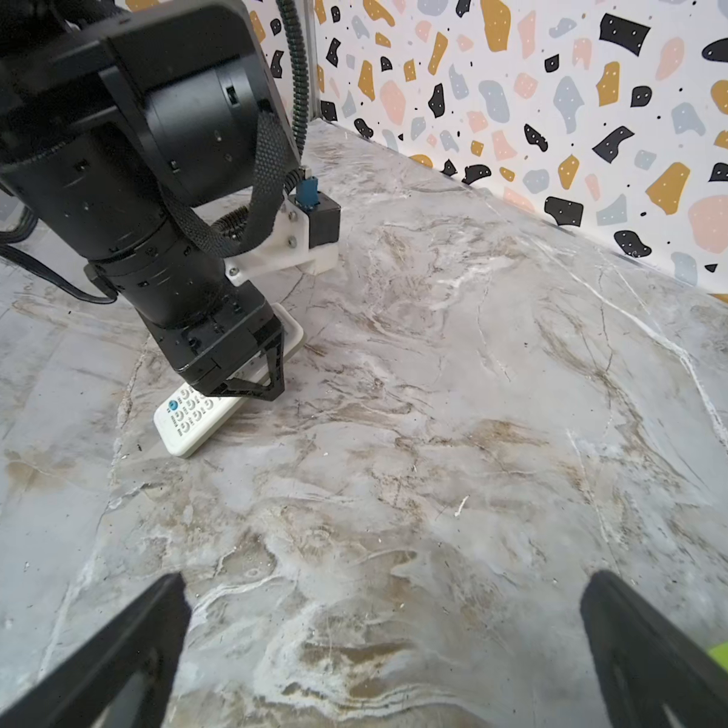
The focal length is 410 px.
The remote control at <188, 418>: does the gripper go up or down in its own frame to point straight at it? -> You'd move down.
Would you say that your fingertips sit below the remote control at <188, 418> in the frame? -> Yes.
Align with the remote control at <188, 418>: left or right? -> Looks like left.
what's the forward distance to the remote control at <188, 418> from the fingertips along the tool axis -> Estimated 20.0 cm.
